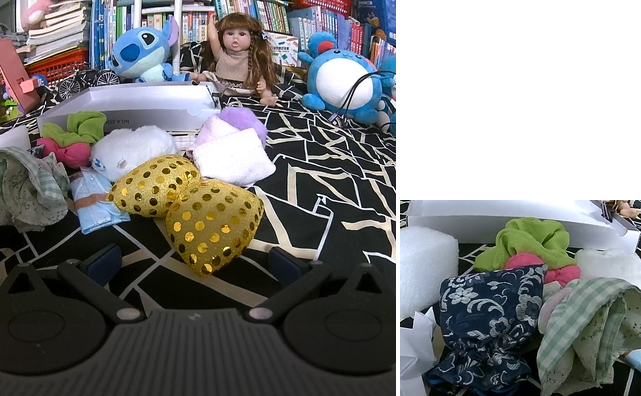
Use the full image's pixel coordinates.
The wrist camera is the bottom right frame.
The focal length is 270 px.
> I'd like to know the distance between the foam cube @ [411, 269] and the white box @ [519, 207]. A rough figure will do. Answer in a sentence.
The distance from the foam cube @ [411, 269] to the white box @ [519, 207] is 0.29 meters.
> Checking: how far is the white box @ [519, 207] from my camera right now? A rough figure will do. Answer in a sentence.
The distance between the lens and the white box @ [519, 207] is 0.43 meters.
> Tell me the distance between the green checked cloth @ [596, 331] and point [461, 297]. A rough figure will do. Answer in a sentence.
The 3D distance between the green checked cloth @ [596, 331] and point [461, 297] comes to 0.09 meters.
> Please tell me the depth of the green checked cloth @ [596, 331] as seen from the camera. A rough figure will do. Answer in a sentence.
Looking through the camera, the green checked cloth @ [596, 331] is about 0.12 meters away.
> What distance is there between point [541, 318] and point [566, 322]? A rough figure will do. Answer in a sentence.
A straight line from point [541, 318] to point [566, 322] would be 0.03 meters long.
